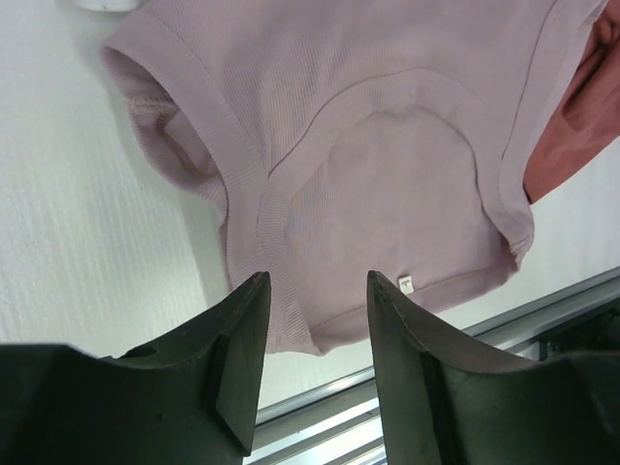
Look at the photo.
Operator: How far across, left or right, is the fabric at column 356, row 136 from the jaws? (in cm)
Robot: Right: 2.5 centimeters
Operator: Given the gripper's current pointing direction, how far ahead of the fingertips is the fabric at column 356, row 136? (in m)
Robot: 0.132 meters
